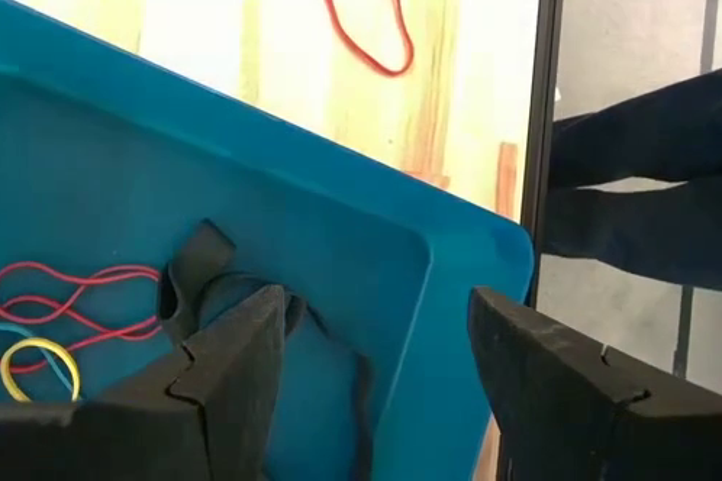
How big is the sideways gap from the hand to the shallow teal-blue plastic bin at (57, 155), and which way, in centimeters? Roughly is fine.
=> left by 13 cm
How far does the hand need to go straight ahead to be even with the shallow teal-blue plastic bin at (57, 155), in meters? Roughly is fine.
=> approximately 0.10 m
